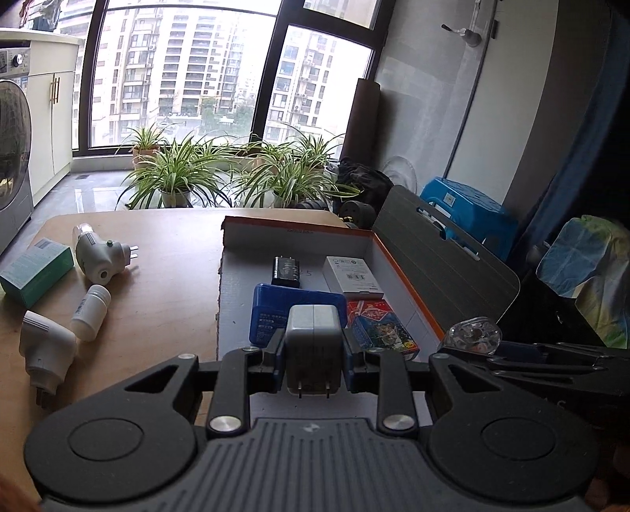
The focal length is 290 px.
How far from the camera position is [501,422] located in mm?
53

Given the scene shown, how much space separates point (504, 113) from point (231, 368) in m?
1.35

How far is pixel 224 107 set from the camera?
1.63 meters

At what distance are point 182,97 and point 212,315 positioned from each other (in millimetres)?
1788

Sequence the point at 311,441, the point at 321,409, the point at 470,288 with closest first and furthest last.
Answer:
the point at 311,441, the point at 321,409, the point at 470,288

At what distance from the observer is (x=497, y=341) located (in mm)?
176

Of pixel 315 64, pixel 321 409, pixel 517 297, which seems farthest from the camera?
pixel 315 64

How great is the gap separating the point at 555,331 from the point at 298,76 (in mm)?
1944

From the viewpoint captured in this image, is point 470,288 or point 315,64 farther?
point 315,64

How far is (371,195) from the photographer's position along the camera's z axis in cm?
139.6

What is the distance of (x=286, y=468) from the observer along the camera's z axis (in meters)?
0.05

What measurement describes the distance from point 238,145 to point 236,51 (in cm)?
66.0

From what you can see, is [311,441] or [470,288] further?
[470,288]

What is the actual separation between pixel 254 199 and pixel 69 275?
0.98m

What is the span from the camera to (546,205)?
2.412 ft

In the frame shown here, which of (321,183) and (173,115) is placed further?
(173,115)

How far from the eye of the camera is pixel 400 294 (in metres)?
0.37

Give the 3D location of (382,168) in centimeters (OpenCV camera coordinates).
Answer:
(43.0, -63.4, 173.5)

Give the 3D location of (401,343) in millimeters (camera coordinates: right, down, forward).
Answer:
(97, 80, 307)

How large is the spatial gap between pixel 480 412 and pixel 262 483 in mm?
53

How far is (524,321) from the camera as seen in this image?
0.74 m

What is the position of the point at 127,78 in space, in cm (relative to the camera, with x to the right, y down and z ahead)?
(-115.3, -118.6, 125.9)

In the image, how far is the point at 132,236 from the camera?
0.38 m
